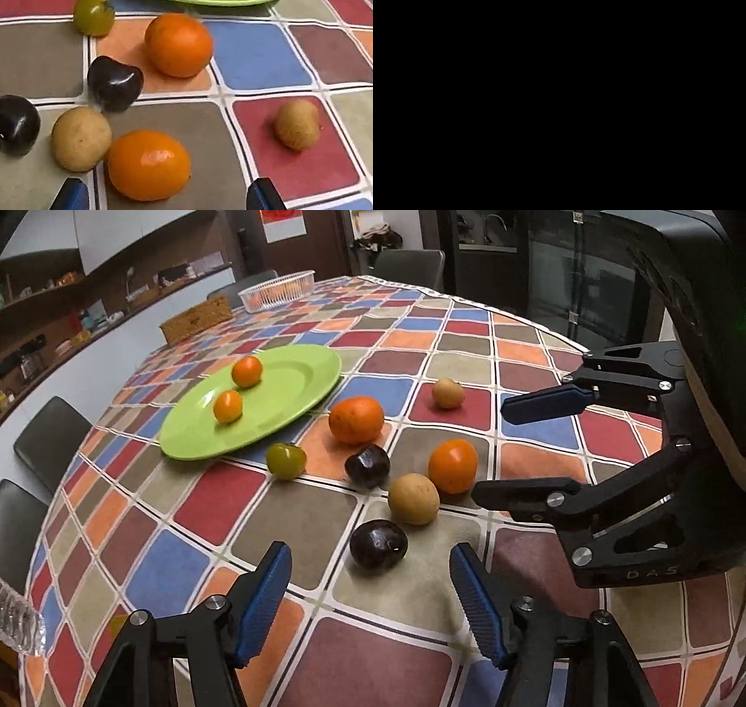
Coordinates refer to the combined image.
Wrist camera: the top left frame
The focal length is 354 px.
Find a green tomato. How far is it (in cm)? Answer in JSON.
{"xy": [94, 13], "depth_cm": 21.0}
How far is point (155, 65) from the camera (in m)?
0.200
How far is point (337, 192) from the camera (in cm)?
17.3
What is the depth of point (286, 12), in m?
0.290
